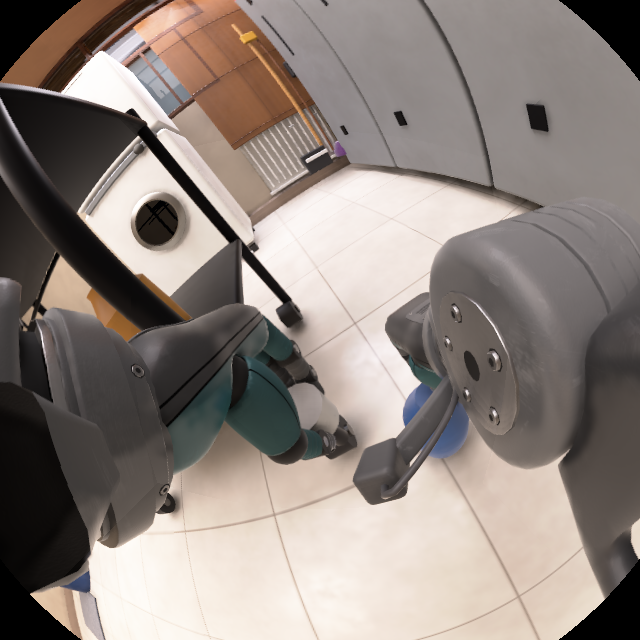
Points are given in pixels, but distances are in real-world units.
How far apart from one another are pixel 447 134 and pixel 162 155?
39.39 inches

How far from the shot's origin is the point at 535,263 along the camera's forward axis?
1.17 inches

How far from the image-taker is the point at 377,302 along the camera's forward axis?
739 millimetres

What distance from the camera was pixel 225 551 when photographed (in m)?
0.417

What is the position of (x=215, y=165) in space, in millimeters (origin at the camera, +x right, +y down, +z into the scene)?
(-966, -1427, 1759)

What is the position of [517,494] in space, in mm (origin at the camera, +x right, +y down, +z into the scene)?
(365, 322, 251)

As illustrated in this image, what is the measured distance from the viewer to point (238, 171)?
186.7 centimetres

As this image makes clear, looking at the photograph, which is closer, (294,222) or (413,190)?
(413,190)

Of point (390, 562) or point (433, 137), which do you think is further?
point (433, 137)

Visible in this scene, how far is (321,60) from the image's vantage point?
2.658ft

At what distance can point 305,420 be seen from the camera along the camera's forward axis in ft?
0.483

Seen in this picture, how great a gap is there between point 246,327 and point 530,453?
0.369ft

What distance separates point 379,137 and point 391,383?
4.407 ft

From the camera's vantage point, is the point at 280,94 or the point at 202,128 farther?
the point at 202,128

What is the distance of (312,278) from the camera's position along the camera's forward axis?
3.317 feet

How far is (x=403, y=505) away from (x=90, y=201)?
7.035 feet

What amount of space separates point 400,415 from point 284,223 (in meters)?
1.592

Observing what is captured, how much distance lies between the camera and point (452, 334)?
0.066m

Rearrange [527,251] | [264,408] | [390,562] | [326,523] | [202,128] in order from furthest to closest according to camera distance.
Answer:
[202,128], [326,523], [390,562], [264,408], [527,251]

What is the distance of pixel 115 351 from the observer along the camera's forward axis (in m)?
0.038

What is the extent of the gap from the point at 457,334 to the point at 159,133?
67.58 inches

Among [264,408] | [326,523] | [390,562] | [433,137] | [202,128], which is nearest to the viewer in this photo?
[264,408]

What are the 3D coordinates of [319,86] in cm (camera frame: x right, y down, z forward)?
(-0.3, -157.9, 108.1)
